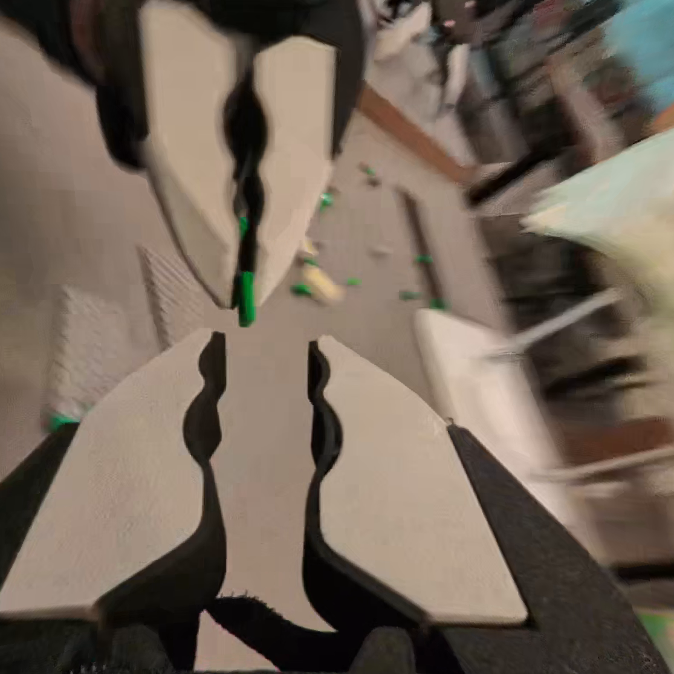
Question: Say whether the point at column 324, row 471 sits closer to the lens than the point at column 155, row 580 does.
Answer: No.

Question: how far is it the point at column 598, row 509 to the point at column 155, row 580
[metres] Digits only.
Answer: 2.77

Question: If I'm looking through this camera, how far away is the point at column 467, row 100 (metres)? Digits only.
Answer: 4.16

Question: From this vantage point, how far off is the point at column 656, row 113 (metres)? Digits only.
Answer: 4.37

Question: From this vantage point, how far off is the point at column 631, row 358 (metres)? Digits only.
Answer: 1.93

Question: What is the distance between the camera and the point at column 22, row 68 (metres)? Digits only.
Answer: 0.29

